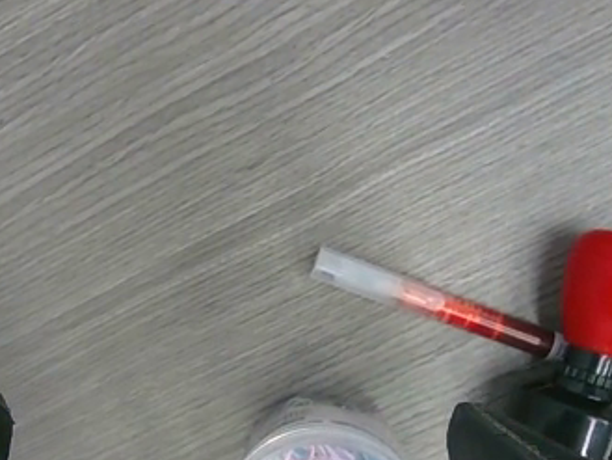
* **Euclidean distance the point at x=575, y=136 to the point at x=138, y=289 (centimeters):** 15.6
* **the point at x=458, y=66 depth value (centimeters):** 25.2
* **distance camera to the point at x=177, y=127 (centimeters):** 25.3
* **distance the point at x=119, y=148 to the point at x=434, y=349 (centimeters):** 12.9
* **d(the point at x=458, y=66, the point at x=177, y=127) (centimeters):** 9.6
